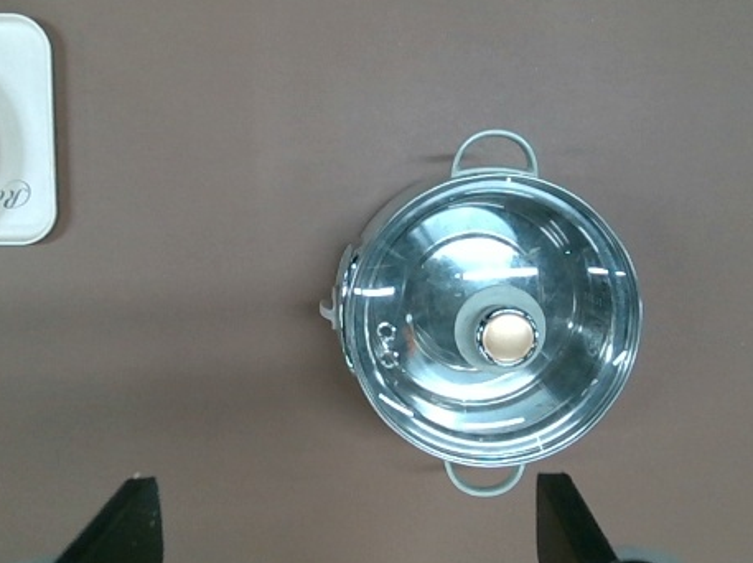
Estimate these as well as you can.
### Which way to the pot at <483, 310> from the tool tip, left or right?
The pot at <483, 310>? right.

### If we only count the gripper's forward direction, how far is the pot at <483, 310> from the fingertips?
31.4 cm forward.

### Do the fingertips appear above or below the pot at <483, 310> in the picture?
The fingertips appear below the pot at <483, 310> in the picture.

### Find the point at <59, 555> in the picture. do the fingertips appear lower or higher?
In the picture, the fingertips appear higher than the point at <59, 555>.

